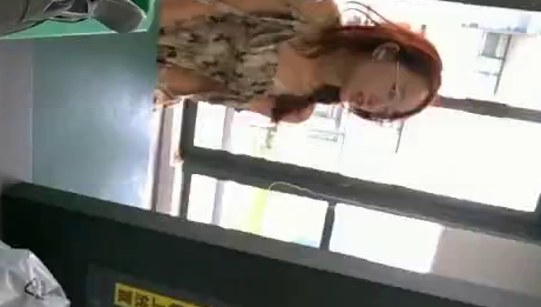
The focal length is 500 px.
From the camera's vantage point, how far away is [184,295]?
406 mm

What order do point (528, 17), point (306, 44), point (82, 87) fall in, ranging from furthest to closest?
point (528, 17)
point (306, 44)
point (82, 87)

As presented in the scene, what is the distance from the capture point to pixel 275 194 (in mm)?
2421

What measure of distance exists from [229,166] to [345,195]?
567mm

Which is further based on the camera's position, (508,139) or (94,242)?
(508,139)

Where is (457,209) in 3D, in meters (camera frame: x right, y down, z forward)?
(0.787, 0.240, 2.255)

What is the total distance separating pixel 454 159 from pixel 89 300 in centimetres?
204.0

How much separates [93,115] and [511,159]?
6.562 ft

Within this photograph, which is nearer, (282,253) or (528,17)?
(282,253)

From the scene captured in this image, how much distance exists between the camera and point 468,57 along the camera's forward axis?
2.162 m

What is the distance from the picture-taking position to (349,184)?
2.329 metres

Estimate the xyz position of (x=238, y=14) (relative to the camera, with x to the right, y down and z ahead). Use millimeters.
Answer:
(-73, -306, 1107)

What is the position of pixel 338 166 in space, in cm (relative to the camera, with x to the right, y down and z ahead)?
(30.1, 5.8, 235.1)

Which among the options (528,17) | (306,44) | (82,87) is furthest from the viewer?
(528,17)

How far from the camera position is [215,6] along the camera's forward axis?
1.109m

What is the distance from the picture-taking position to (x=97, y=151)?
0.608 meters

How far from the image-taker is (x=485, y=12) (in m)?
2.130

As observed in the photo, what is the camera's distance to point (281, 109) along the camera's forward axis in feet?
3.871

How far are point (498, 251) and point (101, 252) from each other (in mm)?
2128

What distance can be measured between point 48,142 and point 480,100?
200.7 cm

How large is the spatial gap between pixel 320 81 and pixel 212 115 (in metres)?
1.381

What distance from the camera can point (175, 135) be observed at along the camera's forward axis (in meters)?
2.506

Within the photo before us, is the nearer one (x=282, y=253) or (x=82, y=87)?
(x=282, y=253)
